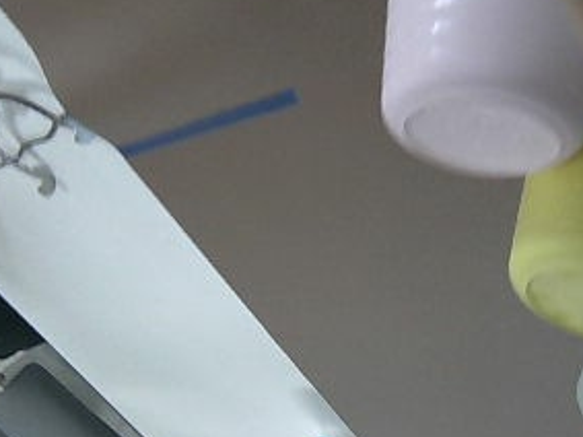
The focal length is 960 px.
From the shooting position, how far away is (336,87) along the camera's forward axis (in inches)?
20.52

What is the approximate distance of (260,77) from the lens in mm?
549

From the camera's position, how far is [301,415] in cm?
108.2

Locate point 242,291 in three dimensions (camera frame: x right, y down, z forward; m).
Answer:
(-0.038, 0.056, 0.737)

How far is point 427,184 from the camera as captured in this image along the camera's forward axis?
53.4 cm

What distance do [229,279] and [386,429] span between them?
0.590ft

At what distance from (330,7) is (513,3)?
9.67 inches

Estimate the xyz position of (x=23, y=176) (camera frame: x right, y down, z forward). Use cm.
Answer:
(-28.2, -4.3, 103.3)

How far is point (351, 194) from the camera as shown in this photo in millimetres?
577

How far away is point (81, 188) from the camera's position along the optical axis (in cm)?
98.4

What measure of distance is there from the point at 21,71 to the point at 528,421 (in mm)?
545

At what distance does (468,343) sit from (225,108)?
21.7 centimetres

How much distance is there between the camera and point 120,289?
110.8 centimetres

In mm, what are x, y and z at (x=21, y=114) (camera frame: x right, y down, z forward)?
(-257, -98, 943)

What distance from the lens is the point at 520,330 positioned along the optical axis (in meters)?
0.580

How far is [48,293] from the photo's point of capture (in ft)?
4.068
